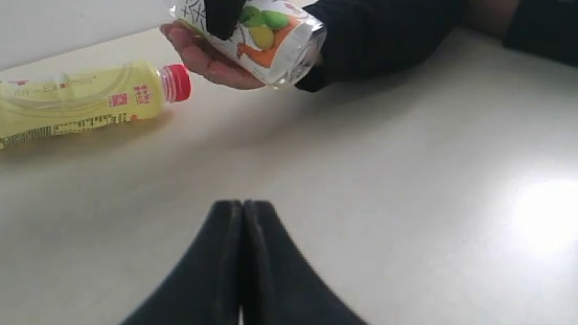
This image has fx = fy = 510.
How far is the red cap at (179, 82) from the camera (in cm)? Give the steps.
Real span ≈ 3.9 cm
Edge pixels: (175, 64), (184, 100)
Span in the image = sqrt((184 - 175)^2 + (100 - 64)^2) = 37 px
Depth = focal length * real span / span in the image = 510 * 3.9 / 37 = 53.8 cm
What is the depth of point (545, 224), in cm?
44.0
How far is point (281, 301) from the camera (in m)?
0.076
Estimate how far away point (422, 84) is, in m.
0.653
